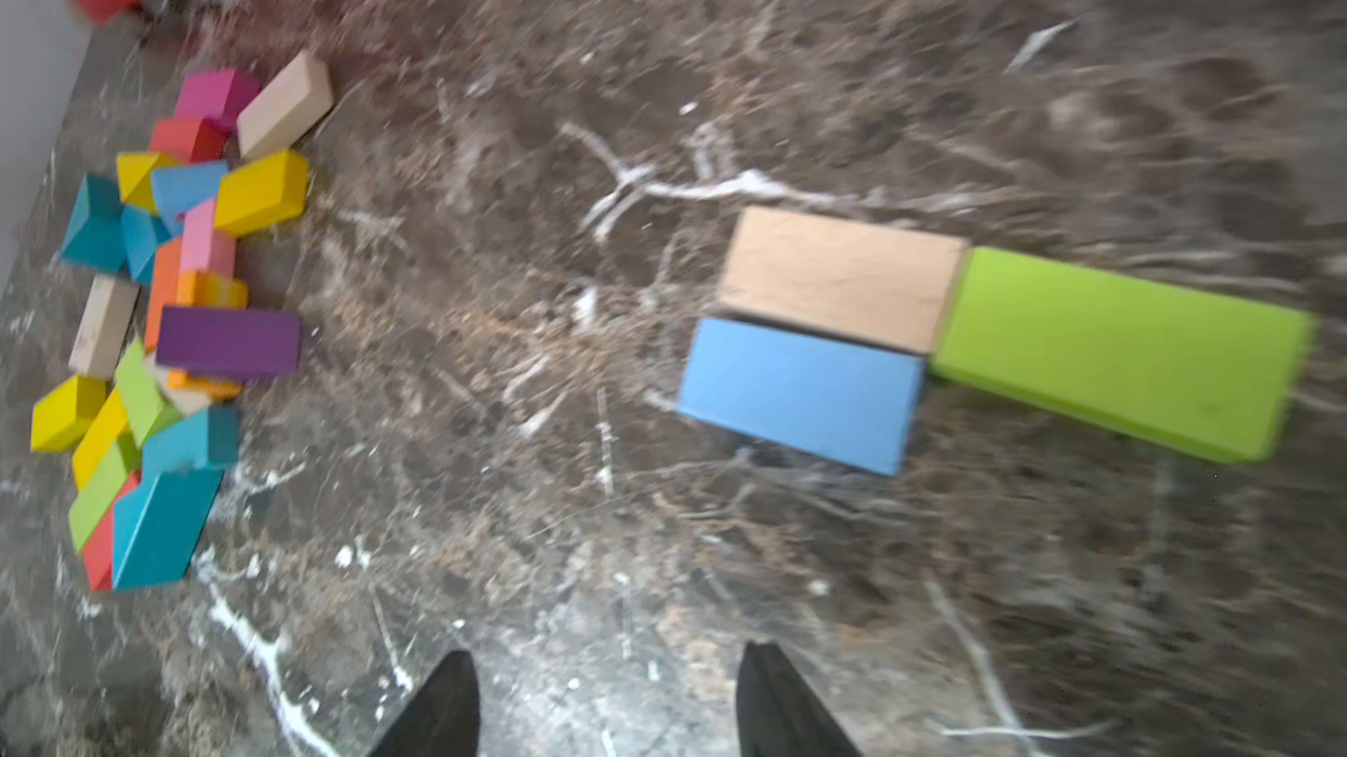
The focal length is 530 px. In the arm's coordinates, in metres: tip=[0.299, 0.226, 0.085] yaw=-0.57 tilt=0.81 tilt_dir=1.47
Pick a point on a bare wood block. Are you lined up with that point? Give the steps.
Bare wood block: pixel (832, 277)
Where the gripper would land, going straight down: (720, 608)
Error right in the image ≈ 0.040 m
Error up in the image ≈ 0.086 m
Image right, in the arm's axes = (cos(yaw), sin(yaw)) = (cos(-0.57), sin(-0.57)) = (0.842, -0.540)
Image up, in the arm's axes = (-sin(yaw), cos(yaw)) = (0.540, 0.842)
Move = error right × image right + error up × image up = 0.040 × (0.842, -0.540) + 0.086 × (0.540, 0.842) = (0.080, 0.051) m
Goal = tip + move = (0.299, 0.226) + (0.080, 0.051) = (0.379, 0.277) m
Length of the move = √(0.080² + 0.051²) = 0.095 m
Lined up (within 0.02 m)? 0.095 ≥ 0.02, so no
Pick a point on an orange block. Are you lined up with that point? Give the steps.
Orange block: pixel (165, 263)
Where the gripper would land, going straight down: (720, 608)
Error right in the image ≈ -0.323 m
Error up in the image ≈ 0.158 m
Image right, in the arm's axes = (cos(yaw), sin(yaw)) = (cos(-0.57), sin(-0.57)) = (0.842, -0.540)
Image up, in the arm's axes = (-sin(yaw), cos(yaw)) = (0.540, 0.842)
Move = error right × image right + error up × image up = -0.323 × (0.842, -0.540) + 0.158 × (0.540, 0.842) = (-0.187, 0.307) m
Goal = tip + move = (0.299, 0.226) + (-0.187, 0.307) = (0.112, 0.533) m
Length of the move = √((-0.187)² + 0.307²) = 0.359 m
Lined up (within 0.02 m)? 0.359 ≥ 0.02, so no
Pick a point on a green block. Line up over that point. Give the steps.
Green block: pixel (1165, 363)
Where the gripper would land, going straight down: (720, 608)
Error right in the image ≈ 0.104 m
Error up in the image ≈ 0.056 m
Image right, in the arm's axes = (cos(yaw), sin(yaw)) = (cos(-0.57), sin(-0.57)) = (0.842, -0.540)
Image up, in the arm's axes = (-sin(yaw), cos(yaw)) = (0.540, 0.842)
Move = error right × image right + error up × image up = 0.104 × (0.842, -0.540) + 0.056 × (0.540, 0.842) = (0.118, -0.009) m
Goal = tip + move = (0.299, 0.226) + (0.118, -0.009) = (0.417, 0.217) m
Length of the move = √(0.118² + (-0.009)²) = 0.118 m
Lined up to begin with (within 0.02 m)? 0.118 ≥ 0.02, so no
